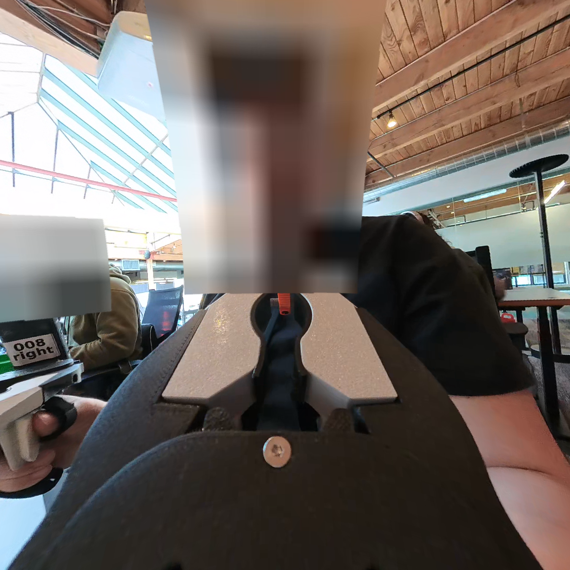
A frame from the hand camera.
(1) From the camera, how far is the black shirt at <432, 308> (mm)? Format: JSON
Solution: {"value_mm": 273}
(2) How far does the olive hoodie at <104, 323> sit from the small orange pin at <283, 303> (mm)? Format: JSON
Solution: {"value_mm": 1107}
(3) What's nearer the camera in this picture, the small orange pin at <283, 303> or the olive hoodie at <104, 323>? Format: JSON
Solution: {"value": "small orange pin"}
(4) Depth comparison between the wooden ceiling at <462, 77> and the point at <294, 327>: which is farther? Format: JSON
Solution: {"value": "wooden ceiling at <462, 77>"}
